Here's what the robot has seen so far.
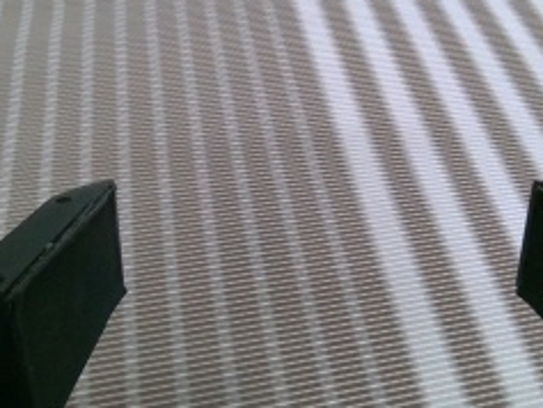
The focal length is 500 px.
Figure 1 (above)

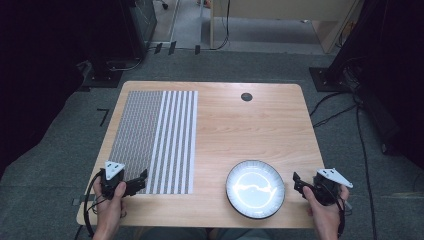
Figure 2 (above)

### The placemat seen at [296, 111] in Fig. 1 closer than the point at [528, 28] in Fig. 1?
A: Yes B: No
A: Yes

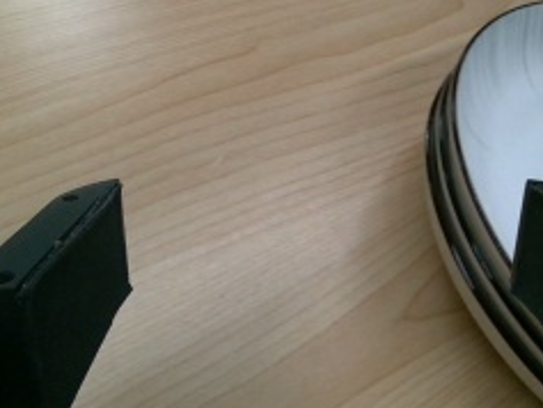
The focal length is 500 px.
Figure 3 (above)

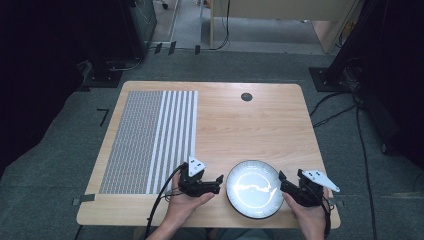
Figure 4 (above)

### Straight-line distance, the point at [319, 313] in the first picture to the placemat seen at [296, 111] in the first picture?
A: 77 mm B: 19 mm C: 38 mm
A: 77 mm

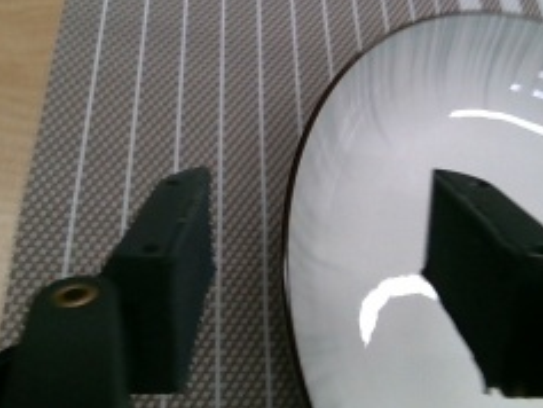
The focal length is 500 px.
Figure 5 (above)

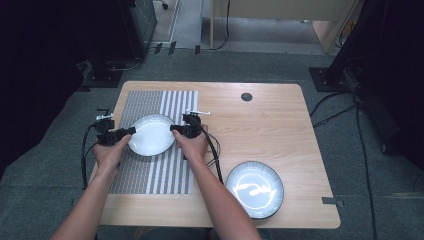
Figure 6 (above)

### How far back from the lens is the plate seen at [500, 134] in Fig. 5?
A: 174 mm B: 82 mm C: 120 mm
A: 174 mm

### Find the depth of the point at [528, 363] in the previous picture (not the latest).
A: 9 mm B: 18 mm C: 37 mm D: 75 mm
D: 75 mm

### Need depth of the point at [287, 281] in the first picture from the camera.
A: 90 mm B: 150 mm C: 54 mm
B: 150 mm

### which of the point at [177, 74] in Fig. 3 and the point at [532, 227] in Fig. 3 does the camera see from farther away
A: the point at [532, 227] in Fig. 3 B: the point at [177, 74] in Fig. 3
B: the point at [177, 74] in Fig. 3

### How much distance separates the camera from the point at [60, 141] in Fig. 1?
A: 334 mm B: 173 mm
B: 173 mm

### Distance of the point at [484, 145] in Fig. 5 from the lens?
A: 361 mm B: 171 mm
B: 171 mm

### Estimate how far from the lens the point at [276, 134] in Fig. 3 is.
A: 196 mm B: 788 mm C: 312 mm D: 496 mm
A: 196 mm

